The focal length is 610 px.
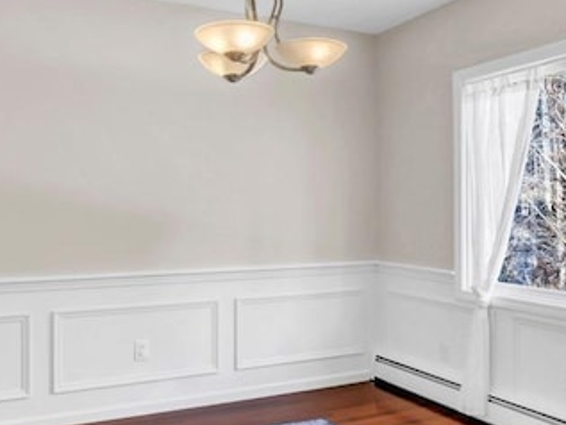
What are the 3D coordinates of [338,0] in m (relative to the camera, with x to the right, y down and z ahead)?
(0.36, -1.38, 3.98)

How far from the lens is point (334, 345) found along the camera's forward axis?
454cm

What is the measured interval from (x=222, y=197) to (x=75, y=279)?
1097 mm

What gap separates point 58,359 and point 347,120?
8.64 ft

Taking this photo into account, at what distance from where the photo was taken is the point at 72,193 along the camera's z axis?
367 centimetres

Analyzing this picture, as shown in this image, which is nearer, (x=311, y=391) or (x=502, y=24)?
(x=502, y=24)

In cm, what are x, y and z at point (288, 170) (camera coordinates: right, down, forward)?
(4, -30, 438)

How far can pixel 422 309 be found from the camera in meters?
4.28

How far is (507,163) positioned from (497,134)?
191mm

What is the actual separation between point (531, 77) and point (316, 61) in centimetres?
172

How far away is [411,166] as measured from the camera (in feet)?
14.4

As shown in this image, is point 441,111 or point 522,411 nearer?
point 522,411

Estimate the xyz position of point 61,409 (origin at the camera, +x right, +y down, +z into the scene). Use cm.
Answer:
(-134, 120, 364)

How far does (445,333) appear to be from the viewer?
13.3ft

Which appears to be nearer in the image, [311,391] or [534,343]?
[534,343]

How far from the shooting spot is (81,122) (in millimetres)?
3699

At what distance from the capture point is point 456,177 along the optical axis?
154 inches

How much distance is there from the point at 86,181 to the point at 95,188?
0.07 m

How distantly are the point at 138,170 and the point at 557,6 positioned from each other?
2602mm

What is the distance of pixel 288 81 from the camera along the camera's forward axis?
4.38 metres

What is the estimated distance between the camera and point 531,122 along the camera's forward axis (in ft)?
11.4
